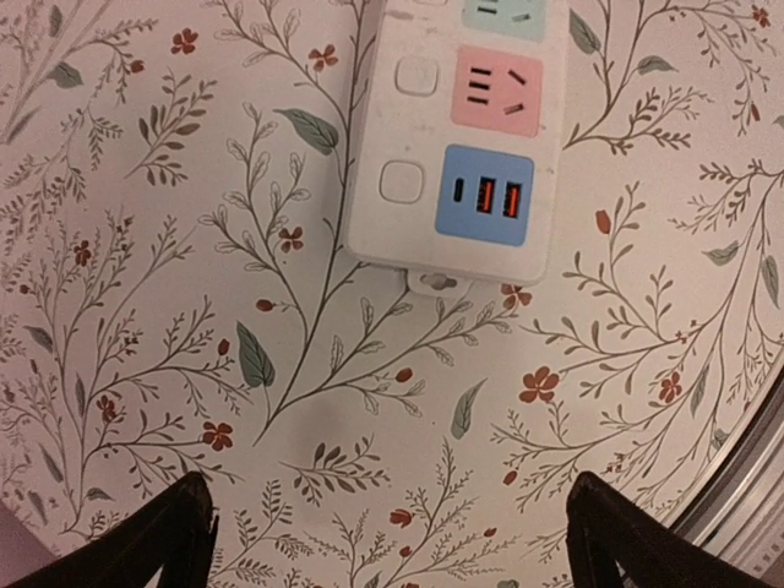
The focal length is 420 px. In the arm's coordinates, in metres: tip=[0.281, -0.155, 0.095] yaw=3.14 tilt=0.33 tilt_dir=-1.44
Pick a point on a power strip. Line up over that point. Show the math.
Power strip: pixel (453, 189)
Going straight down, the gripper lands at: (399, 380)
Offset right in the image ≈ 0.020 m
Offset up in the image ≈ 0.082 m
Image right, in the arm's axes = (cos(yaw), sin(yaw)) = (cos(3.14), sin(3.14)) = (-1.000, 0.002)
Image up, in the arm's axes = (-sin(yaw), cos(yaw)) = (-0.002, -1.000)
Move = offset right × image right + offset up × image up = 0.020 × (-1.000, 0.002) + 0.082 × (-0.002, -1.000) = (-0.020, -0.082) m
Target = tip + move = (0.281, -0.155) + (-0.020, -0.082) = (0.261, -0.237) m
Distance to move = √((-0.020)² + (-0.082)²) = 0.084 m
Lined up before moving (within 0.02 m)? 0.084 ≥ 0.02, so no
